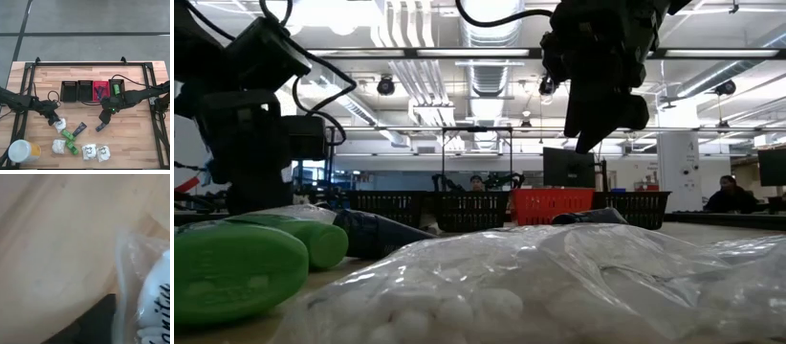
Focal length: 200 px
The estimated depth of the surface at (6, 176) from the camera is 9.7 centimetres.
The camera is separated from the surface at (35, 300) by 9.5 centimetres.
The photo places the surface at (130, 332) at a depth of 9.9 centimetres.
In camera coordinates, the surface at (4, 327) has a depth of 9.0 centimetres.
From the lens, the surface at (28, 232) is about 9.7 centimetres away.
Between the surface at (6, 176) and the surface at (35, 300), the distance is 5.5 centimetres.
